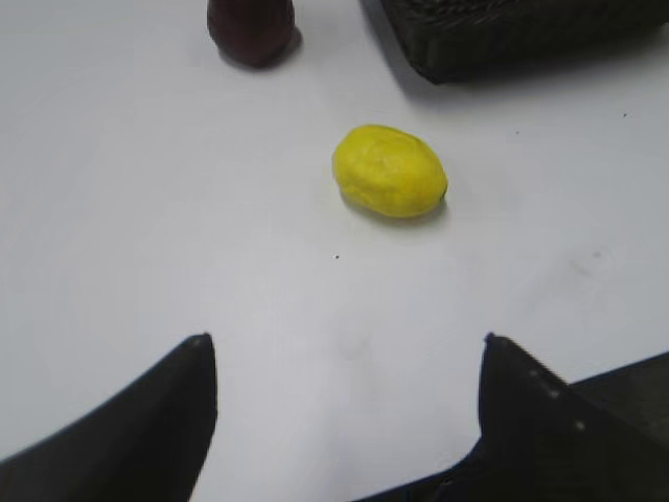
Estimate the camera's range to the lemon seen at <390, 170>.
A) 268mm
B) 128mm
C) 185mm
A
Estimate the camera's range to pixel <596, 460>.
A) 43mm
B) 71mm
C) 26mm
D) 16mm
B
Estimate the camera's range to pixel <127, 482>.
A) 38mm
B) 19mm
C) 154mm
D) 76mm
D
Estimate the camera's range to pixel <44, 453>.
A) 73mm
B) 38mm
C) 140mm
A
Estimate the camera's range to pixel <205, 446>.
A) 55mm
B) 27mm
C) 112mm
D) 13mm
C
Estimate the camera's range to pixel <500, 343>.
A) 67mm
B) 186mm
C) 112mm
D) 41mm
C
